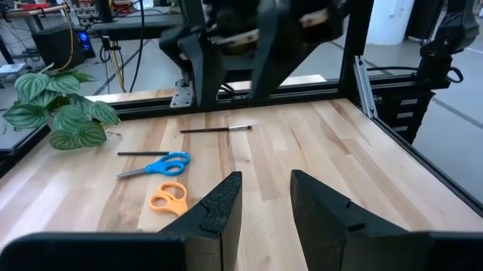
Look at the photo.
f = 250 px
Operator: Image-frame direction for moving the blue scissors located at 164,164 into line with the gripper: left or right?
Robot: right
Operator: Suppose the gripper doesn't move. Would the orange scissors located at 175,206 need to move left to come in line with it? Reply YES or NO.
Robot: NO
Operator: which vertical way in the frame should the gripper move to stay clear of the orange scissors located at 175,206?
Robot: up
Operator: Will moving the gripper forward by 400 millimeters overshoot the orange scissors located at 175,206 at the fingertips? Reply YES or NO.
Robot: YES
